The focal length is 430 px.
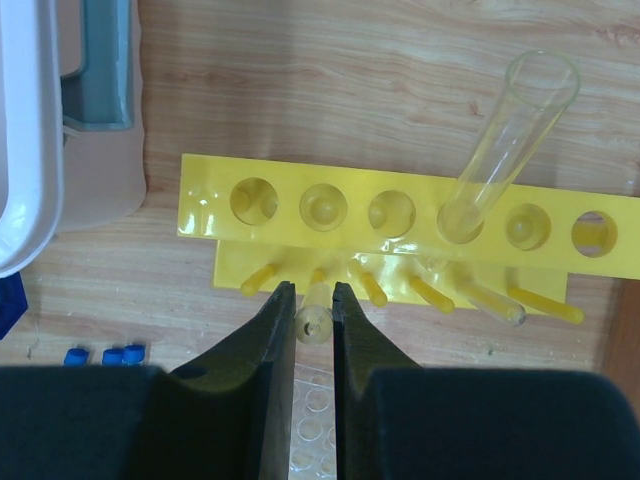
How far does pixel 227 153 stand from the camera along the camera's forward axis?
0.941 feet

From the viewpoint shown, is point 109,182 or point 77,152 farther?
point 109,182

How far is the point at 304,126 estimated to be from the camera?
0.285 metres

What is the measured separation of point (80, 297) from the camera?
293 mm

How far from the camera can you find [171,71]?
285mm

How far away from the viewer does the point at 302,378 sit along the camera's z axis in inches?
11.52

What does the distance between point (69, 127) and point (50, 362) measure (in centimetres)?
20.3

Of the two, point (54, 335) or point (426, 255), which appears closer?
point (426, 255)

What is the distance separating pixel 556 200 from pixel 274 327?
158 millimetres

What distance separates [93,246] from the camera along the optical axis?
0.291 metres

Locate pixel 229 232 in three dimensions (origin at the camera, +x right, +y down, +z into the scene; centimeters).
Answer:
(-4.1, -0.3, 19.9)

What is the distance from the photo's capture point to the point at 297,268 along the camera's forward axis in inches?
9.29

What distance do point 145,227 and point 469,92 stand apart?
23.4 centimetres

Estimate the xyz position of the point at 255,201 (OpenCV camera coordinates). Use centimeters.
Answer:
(-3.0, -1.8, 20.5)

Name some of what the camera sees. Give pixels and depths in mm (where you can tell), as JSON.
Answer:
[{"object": "clear test tube", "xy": [313, 320]}, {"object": "yellow tube rack", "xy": [414, 215], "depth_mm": 195}]

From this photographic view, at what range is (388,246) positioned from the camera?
0.196 metres

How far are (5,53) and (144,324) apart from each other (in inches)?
7.60

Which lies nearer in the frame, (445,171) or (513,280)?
(513,280)
